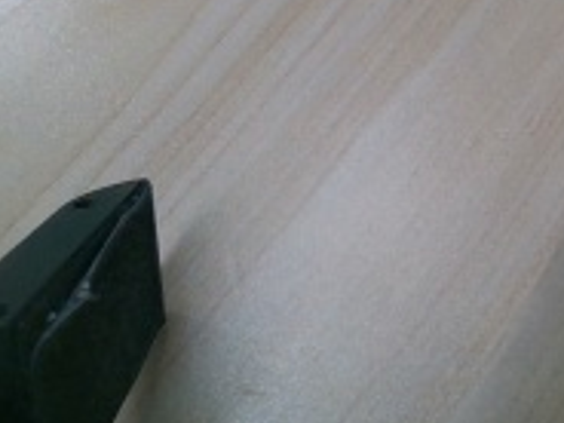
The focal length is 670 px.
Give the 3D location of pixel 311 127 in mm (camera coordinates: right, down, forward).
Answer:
(6, -16, 122)

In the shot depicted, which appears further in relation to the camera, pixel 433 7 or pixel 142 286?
pixel 433 7

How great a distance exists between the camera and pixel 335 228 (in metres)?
0.113

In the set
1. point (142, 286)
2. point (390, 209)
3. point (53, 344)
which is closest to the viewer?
point (53, 344)

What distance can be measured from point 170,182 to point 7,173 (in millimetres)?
29

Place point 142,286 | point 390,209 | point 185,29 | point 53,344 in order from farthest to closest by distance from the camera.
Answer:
point 185,29
point 390,209
point 142,286
point 53,344

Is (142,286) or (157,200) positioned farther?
(157,200)

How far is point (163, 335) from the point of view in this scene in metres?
0.108

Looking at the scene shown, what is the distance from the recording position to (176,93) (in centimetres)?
12.7

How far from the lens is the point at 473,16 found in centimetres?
13.1

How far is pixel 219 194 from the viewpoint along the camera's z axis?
0.385 ft

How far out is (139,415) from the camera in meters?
0.103

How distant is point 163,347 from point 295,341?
0.020 meters

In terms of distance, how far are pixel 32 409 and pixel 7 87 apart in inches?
3.24

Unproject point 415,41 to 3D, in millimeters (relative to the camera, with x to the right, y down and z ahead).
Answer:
(27, -34, 129)

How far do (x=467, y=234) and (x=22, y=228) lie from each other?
0.247 feet

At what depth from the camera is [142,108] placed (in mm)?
126

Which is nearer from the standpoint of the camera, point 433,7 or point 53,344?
point 53,344

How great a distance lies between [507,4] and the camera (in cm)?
13.2

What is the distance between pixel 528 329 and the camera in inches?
4.06

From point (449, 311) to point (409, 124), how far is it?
0.118 ft

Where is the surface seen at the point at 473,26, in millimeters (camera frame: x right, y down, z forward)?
(39, -38, 130)
